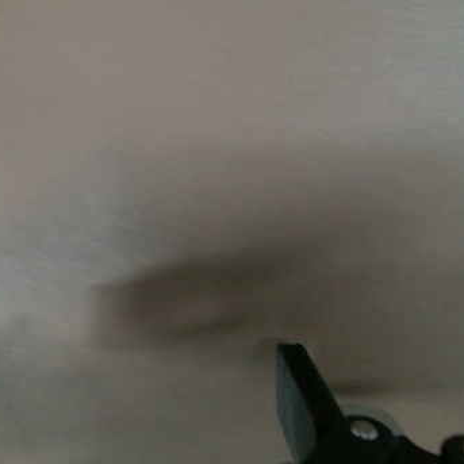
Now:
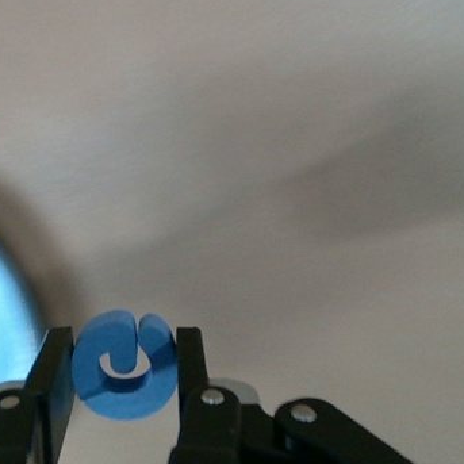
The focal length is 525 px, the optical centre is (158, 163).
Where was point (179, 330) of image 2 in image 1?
on the gripper
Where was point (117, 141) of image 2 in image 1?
[106, 309]
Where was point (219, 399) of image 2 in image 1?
on the gripper
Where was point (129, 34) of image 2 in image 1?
[134, 166]
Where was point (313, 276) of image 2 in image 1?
out of view
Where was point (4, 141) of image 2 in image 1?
out of view
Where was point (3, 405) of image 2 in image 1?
on the gripper
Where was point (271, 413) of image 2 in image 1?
on the gripper
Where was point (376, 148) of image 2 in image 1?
out of view
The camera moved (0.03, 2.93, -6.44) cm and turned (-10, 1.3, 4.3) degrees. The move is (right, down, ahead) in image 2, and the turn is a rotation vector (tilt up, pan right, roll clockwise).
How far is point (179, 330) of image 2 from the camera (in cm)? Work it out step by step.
Same point in image 1: it moves with the camera, so can't triangulate
Estimated depth ≈ 15.5 cm
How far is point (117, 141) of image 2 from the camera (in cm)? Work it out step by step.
Same point in image 1: (106, 309)
Lens distortion: small
With the camera's turn undone = (106, 309) rotated by (10, -1.3, -4.3) degrees = (103, 218)
Parallax in y = 218 − 141 = 77 px
Pixels from centre = 218 − 163 = 55 px
Depth = (focal length × move down − pixels from centre × move ahead) ÷ parallax = (525 × 2.93 − 55 × (-6.44)) ÷ 77 = (1538.25 − (-354.2)) ÷ 77 = 1892.45 ÷ 77 = 24.6 cm
